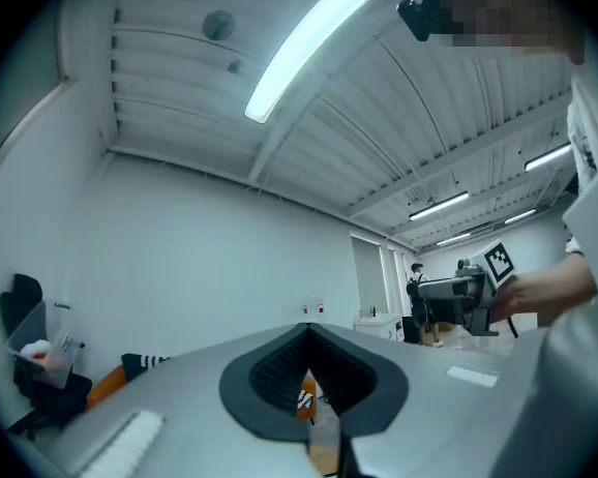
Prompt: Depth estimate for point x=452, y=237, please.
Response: 3.848 meters or so.

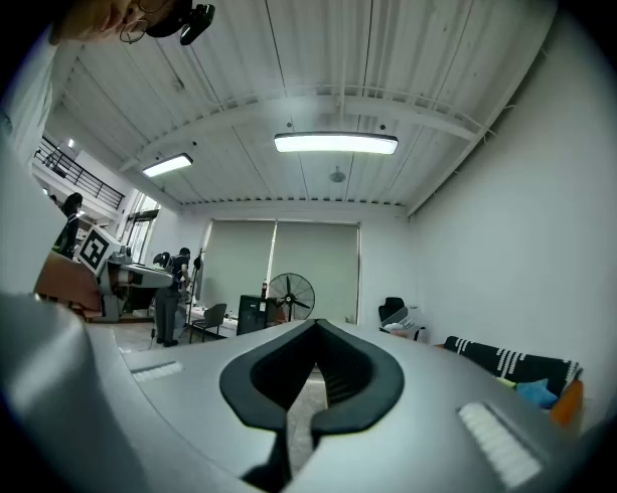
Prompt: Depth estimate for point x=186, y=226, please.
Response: 3.456 meters or so.

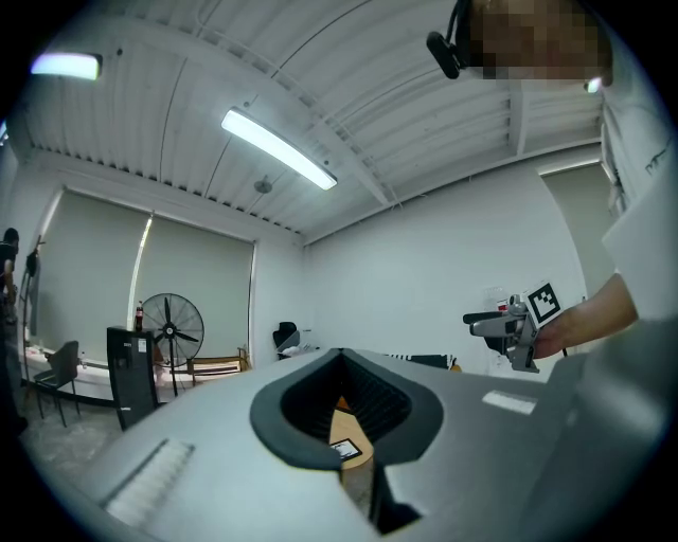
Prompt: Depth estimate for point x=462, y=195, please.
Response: 1.645 meters or so.

